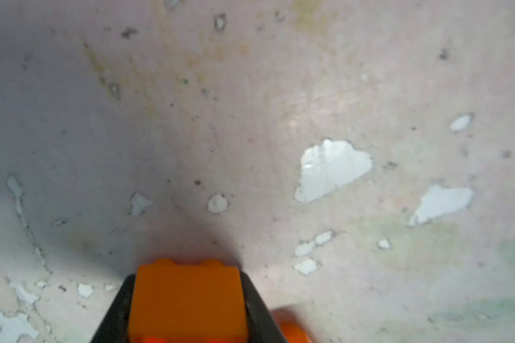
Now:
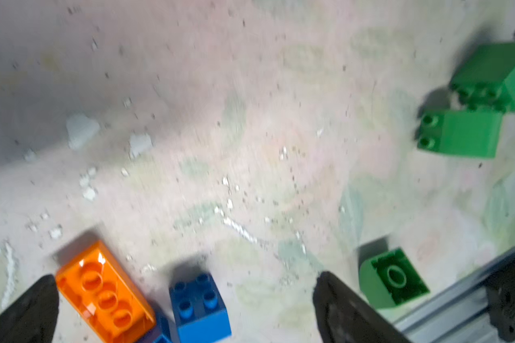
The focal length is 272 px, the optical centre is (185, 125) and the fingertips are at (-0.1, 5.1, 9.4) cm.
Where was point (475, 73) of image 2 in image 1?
out of view
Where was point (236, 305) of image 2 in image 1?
out of view
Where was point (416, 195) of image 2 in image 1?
out of view
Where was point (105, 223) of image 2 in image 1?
[316, 302]
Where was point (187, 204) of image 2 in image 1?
[475, 296]
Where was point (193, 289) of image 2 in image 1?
out of view
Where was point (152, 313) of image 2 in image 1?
out of view
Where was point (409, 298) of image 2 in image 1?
out of view
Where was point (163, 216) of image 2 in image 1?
[419, 305]
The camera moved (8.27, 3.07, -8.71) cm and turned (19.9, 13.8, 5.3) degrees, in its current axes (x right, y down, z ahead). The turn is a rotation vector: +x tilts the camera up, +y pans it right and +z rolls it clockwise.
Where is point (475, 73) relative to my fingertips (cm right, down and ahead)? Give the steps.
Same point in image 1: out of view, so can't triangulate
Depth: about 20.4 cm
Right of the camera = (x - centre x) * depth / focal length = (475 - 185) * 20.4 / 272 = 21.8 cm
Down from the camera = (y - centre y) * depth / focal length = (73 - 125) * 20.4 / 272 = -3.9 cm
From the fingertips = (right, down, depth) - fingertips = (21.8, -3.9, 20.4) - (-0.1, 5.1, 9.4) = (21.9, -9.0, 11.0) cm
Between the fingers? no
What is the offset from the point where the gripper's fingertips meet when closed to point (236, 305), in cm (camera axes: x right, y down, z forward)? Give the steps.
Same point in image 1: out of view, so can't triangulate
Depth: about 20.2 cm
Right of the camera: about 3.8 cm
Down from the camera: about 12.4 cm
From the fingertips = (right, down, depth) - fingertips = (3.8, 12.4, 20.2) - (-0.1, 5.1, 9.4) = (3.9, 7.3, 10.8) cm
Between the fingers? no
